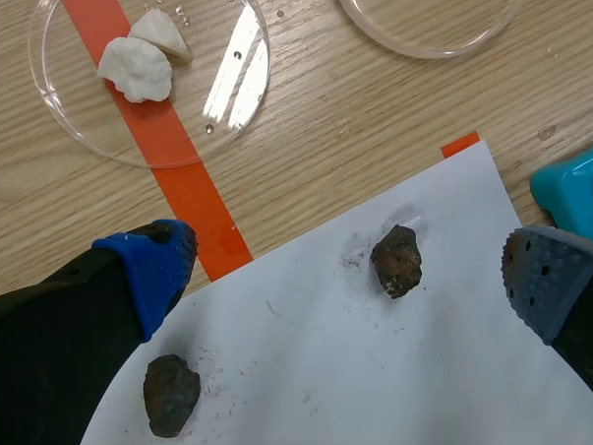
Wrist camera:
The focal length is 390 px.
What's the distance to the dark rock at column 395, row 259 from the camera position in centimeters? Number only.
15.1

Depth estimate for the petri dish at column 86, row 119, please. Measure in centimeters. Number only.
15.9

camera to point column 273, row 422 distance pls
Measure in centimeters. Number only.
16.0

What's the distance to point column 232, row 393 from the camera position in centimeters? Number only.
15.9

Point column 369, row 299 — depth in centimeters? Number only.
16.6

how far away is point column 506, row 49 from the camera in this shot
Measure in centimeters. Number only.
17.9

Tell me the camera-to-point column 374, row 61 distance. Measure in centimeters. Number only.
17.2

